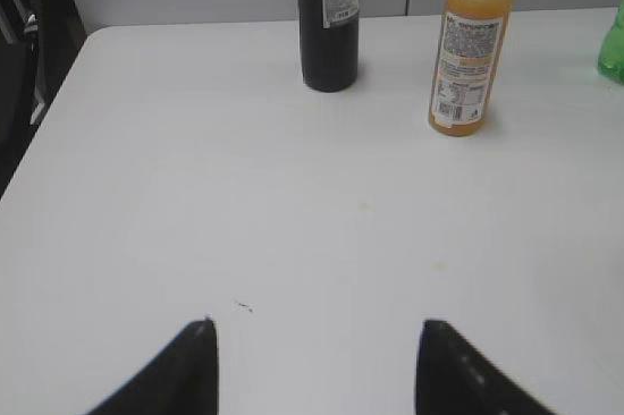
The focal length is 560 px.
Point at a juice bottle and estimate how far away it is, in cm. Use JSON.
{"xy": [470, 53], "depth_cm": 44.7}
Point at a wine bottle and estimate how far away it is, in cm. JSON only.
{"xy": [328, 20], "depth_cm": 51.3}
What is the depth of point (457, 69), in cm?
46.3
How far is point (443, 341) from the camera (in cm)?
10.5
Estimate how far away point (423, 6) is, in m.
0.657
